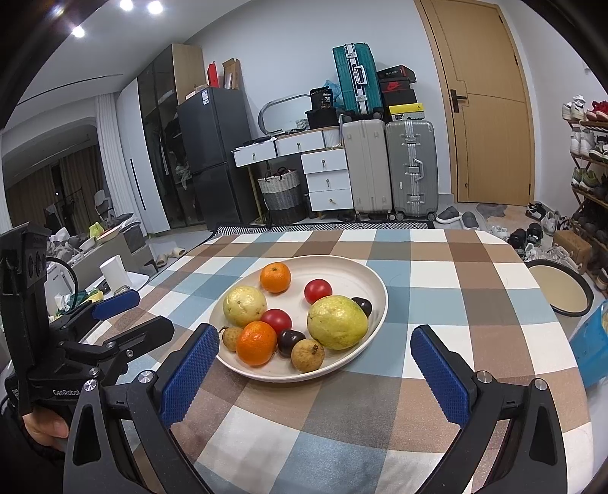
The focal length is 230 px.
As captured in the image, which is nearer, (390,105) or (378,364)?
(378,364)

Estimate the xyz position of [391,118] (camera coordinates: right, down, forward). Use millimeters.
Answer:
(611, -1146, 1520)

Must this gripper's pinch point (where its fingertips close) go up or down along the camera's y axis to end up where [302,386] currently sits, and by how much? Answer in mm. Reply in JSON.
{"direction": "down", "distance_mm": 69}

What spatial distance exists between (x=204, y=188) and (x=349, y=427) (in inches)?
107.47

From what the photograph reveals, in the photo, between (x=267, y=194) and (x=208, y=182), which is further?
(x=208, y=182)

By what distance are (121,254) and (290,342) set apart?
1.43 m

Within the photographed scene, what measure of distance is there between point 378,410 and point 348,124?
183.0 cm

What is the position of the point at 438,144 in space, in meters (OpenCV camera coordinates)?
(1.235, -1.179, 1.870)

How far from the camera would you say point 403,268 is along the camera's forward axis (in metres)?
0.31

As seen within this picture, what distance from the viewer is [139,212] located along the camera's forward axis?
119.55 inches

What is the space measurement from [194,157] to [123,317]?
246.8 centimetres

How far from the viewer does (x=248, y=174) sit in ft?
7.55

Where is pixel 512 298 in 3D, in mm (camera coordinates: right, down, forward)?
(240, 43, 205)

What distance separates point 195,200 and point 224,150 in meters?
0.97

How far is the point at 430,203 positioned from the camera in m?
1.62

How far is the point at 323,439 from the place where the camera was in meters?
0.13

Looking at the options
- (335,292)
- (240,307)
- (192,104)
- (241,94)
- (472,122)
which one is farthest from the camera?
(241,94)

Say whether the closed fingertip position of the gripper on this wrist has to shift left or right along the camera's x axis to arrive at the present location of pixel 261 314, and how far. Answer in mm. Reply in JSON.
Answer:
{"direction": "left", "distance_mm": 57}

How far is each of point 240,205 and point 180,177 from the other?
115.9 centimetres

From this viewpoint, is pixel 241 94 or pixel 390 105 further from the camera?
pixel 241 94

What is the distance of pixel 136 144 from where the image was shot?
2.44m

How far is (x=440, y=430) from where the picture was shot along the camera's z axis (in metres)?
0.12

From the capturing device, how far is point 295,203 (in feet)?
6.91

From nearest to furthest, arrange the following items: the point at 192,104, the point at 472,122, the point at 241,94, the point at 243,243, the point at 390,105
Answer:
the point at 243,243
the point at 390,105
the point at 472,122
the point at 192,104
the point at 241,94

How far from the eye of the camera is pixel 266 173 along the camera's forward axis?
240.9 cm

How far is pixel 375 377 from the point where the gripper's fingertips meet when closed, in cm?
9.1

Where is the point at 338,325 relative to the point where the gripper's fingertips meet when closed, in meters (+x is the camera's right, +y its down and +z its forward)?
(0.018, 0.014, 0.054)
